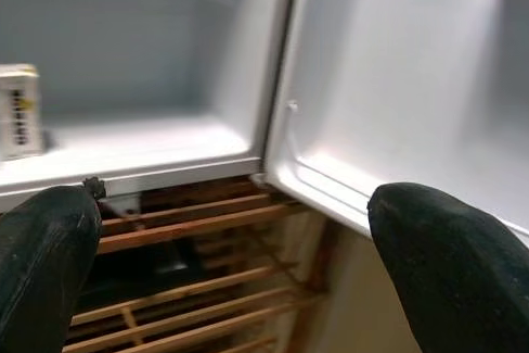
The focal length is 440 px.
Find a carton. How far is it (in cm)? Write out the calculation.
Pixel: (15, 109)
Opposite edges: (10, 64), (25, 156)
Size in pixels = sqrt((25 - 10)**2 + (156 - 64)**2) = 93 px
Actual size ~ 9.9 cm
Distance from the camera = focal length * actual size / size in pixels = 440 * 9.9 / 93 = 46.8 cm
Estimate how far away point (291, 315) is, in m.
0.751
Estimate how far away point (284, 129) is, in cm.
40.9
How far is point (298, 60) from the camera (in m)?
0.377
